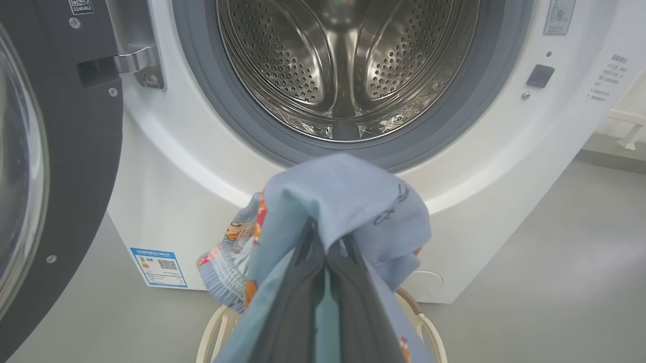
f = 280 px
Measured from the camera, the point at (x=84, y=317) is 47.0 cm away.
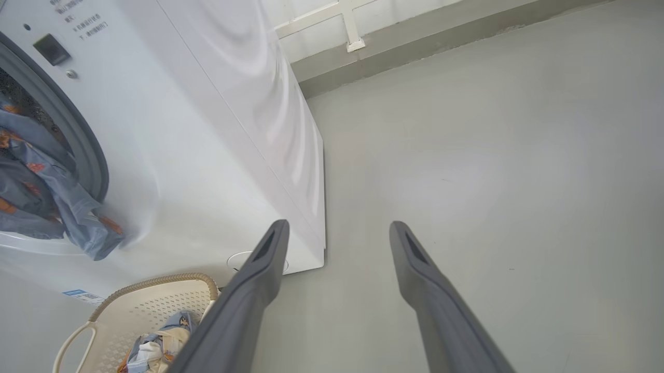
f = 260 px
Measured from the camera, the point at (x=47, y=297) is 71.2 cm away.
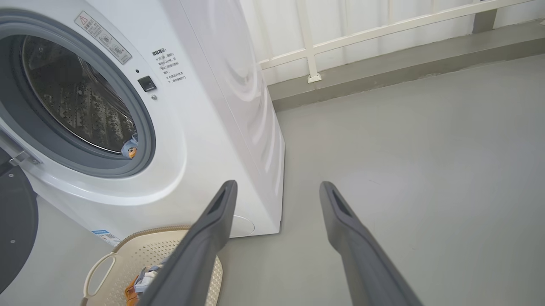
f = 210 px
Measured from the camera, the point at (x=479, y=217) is 42.3 cm away.
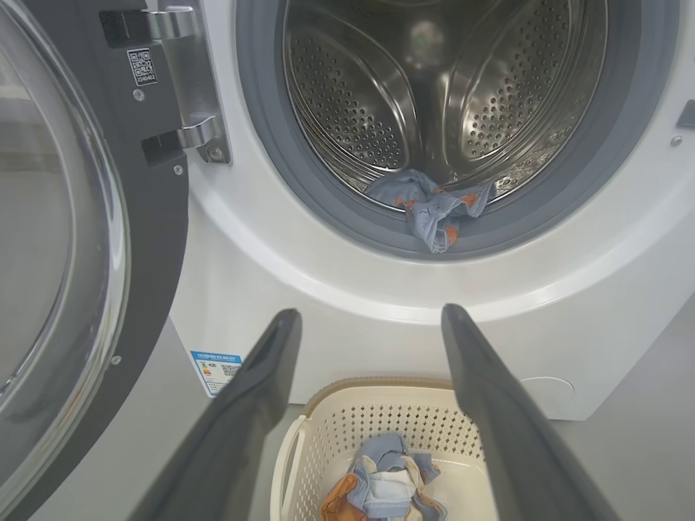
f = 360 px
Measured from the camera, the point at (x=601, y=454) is 47.4 cm away.
